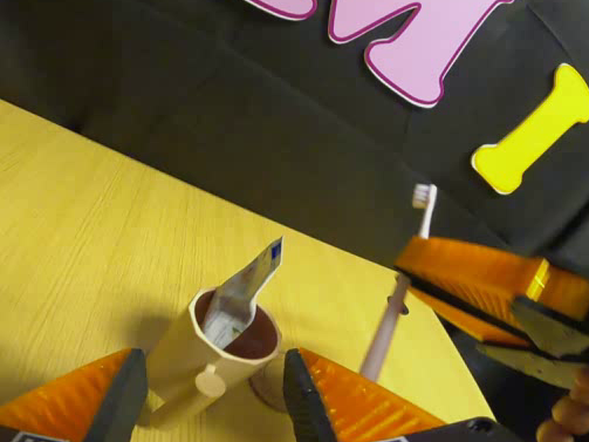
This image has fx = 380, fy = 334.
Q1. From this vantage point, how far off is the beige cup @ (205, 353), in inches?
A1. Roughly 8.6 in.

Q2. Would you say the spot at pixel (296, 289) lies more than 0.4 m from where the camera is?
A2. yep

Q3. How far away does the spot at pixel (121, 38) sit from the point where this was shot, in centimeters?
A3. It's roughly 38.8 cm from the lens.

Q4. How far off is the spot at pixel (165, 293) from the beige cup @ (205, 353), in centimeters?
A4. Best guess: 16.9 cm.

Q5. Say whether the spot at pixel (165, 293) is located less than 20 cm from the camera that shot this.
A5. nope

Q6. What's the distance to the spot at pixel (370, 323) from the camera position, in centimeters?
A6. Depth: 56.2 cm.

